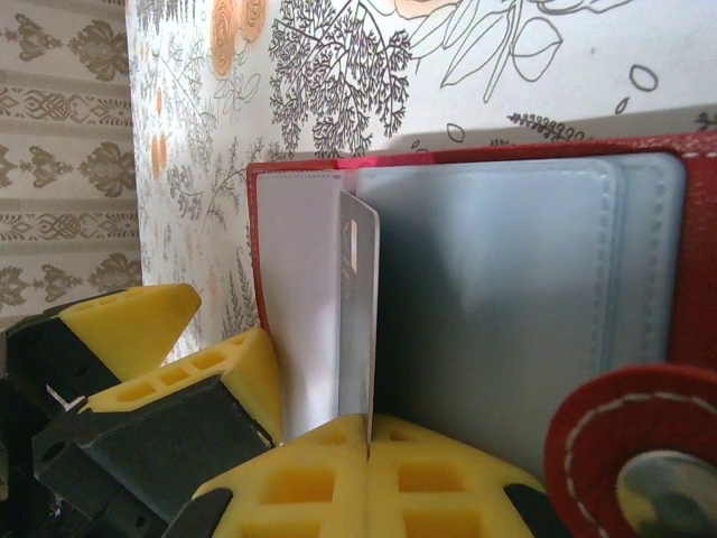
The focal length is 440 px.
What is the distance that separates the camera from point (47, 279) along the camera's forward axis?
1.763ft

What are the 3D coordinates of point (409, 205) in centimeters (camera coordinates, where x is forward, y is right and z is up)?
(8.9, 1.0, 1.3)

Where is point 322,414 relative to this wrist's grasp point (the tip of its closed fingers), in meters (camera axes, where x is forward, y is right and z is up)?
(0.040, -0.013, -0.009)

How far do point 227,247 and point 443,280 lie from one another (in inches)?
6.36

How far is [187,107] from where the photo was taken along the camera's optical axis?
0.887 ft

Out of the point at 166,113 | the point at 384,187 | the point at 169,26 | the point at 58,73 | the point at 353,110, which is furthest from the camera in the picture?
the point at 58,73

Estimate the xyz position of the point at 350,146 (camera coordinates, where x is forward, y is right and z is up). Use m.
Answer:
(0.119, -0.003, 0.033)

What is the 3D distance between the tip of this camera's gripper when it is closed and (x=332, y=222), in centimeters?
5.4

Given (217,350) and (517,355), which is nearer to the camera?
(517,355)

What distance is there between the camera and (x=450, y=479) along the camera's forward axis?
0.07 m

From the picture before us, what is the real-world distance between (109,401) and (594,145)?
0.13 meters

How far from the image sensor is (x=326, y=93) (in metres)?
0.13

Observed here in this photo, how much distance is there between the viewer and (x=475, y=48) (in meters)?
0.08

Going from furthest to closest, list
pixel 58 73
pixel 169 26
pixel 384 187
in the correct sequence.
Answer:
pixel 58 73 > pixel 169 26 > pixel 384 187

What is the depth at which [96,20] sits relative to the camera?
20.45 inches

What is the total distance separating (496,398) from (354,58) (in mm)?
90

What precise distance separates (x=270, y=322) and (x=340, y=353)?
0.172 ft

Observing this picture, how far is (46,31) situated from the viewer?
1.631 ft

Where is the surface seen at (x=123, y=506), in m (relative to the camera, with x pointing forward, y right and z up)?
(0.117, -0.065, -0.064)

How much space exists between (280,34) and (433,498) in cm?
14.9

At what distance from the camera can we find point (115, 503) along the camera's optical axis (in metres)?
0.12

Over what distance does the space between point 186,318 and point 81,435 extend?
0.427ft

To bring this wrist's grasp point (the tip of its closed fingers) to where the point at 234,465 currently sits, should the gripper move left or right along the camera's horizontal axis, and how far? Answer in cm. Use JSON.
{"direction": "left", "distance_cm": 4.0}

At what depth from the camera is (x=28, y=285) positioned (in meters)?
0.53

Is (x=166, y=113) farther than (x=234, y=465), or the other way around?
(x=166, y=113)

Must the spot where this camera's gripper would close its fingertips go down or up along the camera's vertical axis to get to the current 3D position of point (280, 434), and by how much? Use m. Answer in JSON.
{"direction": "down", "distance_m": 0.021}

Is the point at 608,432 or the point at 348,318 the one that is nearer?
the point at 608,432
